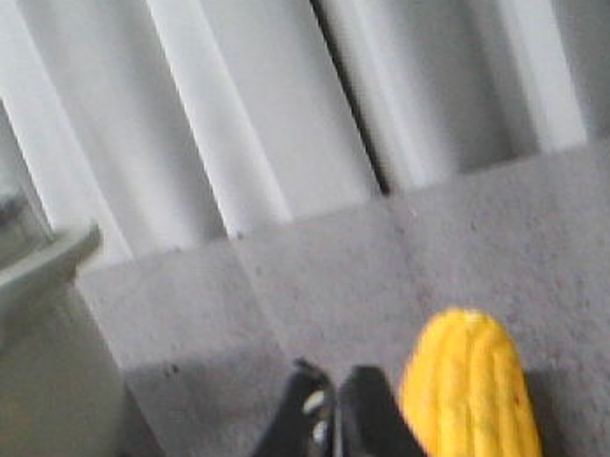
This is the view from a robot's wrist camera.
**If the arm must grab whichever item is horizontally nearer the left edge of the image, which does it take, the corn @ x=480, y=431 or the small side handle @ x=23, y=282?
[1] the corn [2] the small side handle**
2

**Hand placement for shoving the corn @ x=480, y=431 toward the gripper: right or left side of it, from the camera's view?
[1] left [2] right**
2

